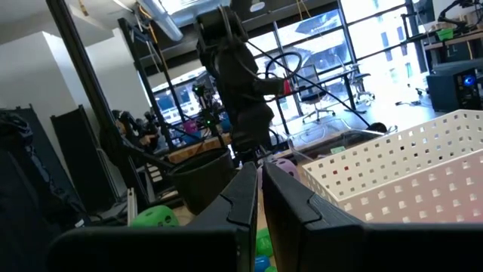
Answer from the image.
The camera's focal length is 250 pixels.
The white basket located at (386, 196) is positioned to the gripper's right.
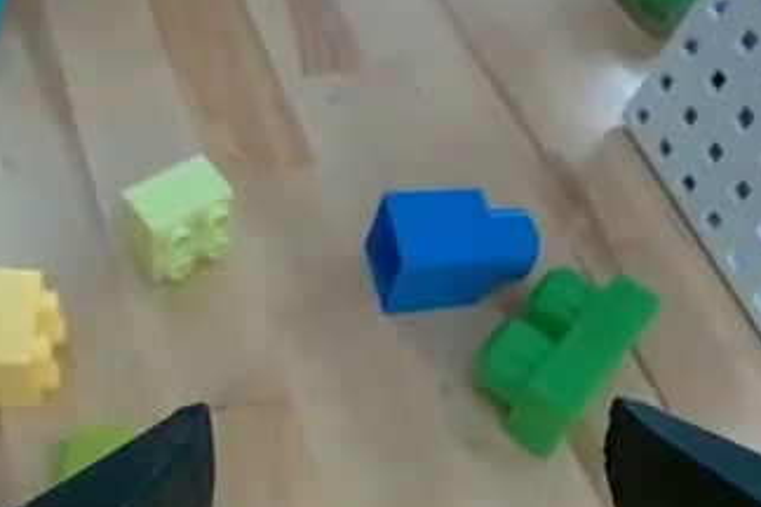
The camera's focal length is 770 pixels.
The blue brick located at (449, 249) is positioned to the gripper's right.
